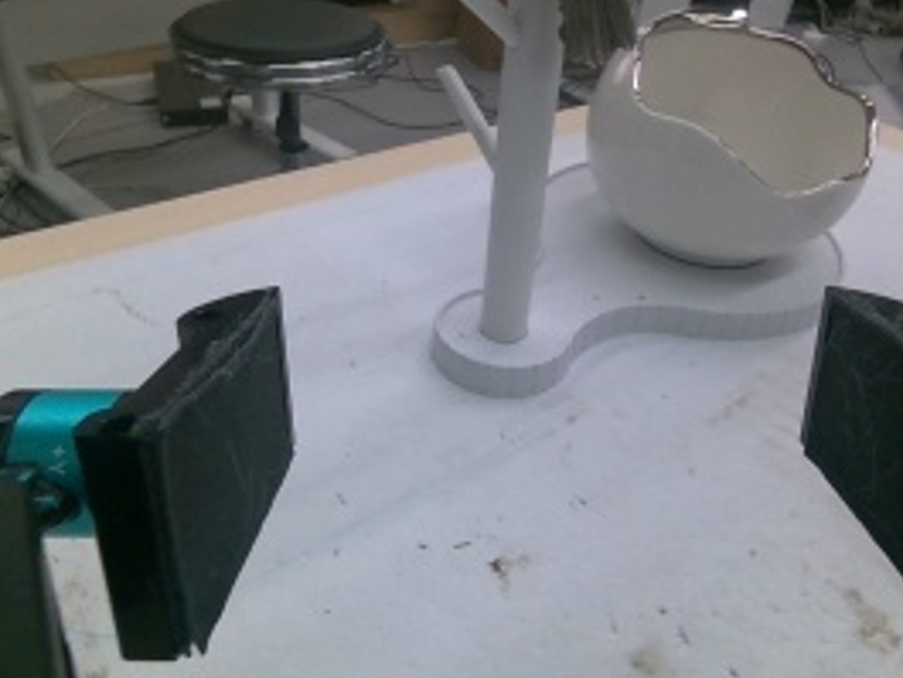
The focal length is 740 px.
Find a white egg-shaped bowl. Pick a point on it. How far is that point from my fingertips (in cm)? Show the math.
Where the fingertips would meet: at (547, 376), depth ~ 11.4 cm
White egg-shaped bowl: at (686, 168), depth ~ 31.8 cm
Ahead = object depth - fingertip depth = 31.8 - 11.4 = 20.4 cm
Right of the fingertips ~ 7.7 cm
Down from the fingertips ~ -7.6 cm
Straight-line distance = sqrt(ahead**2 + right**2 + down**2) = sqrt(20.4**2 + 7.7**2 + (-7.6)**2) = 23.1 cm
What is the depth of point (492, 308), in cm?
30.0
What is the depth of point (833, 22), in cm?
345.1
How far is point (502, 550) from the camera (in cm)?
23.8
